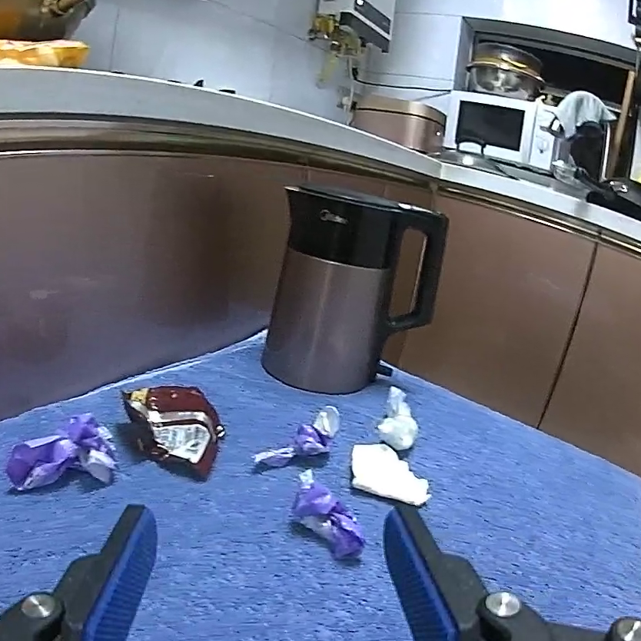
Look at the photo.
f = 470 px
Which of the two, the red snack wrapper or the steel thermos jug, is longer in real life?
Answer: steel thermos jug
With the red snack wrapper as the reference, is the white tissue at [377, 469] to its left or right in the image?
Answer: right
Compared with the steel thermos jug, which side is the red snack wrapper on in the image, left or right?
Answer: left
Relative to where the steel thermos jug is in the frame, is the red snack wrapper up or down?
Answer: down
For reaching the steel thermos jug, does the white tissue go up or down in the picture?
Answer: up
